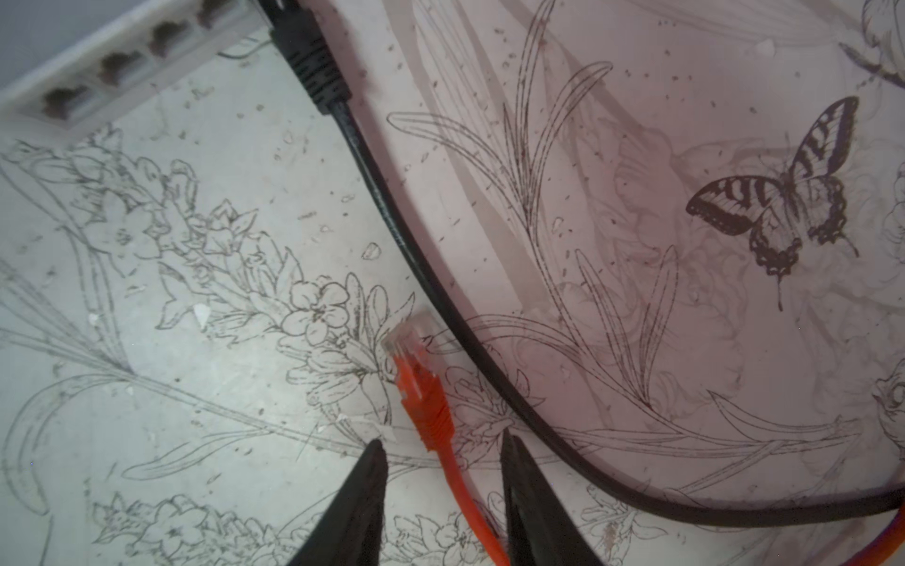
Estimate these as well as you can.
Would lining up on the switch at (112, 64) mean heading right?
no
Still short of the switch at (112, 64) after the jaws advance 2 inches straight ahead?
no
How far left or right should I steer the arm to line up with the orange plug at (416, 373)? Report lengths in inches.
Looks like 0.3 inches to the left.
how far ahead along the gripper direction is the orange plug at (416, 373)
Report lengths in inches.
Still 0.8 inches.
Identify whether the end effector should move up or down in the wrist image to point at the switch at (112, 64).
The gripper should go up.
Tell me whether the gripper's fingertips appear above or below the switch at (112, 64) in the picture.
In the picture, the gripper's fingertips are below the switch at (112, 64).
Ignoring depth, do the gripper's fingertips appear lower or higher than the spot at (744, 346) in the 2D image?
The gripper's fingertips are lower in the 2D image.
